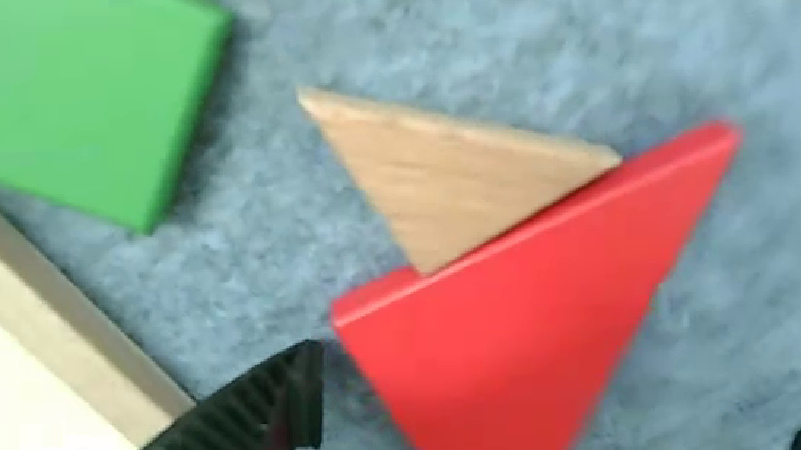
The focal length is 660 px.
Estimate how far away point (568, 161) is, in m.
0.098
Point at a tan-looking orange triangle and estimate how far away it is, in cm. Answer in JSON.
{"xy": [451, 181], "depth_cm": 9.9}
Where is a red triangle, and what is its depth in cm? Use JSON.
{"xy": [489, 354], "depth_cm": 11.3}
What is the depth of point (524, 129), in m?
0.105
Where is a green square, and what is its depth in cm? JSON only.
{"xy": [72, 62], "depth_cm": 9.1}
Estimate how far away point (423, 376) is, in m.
0.115
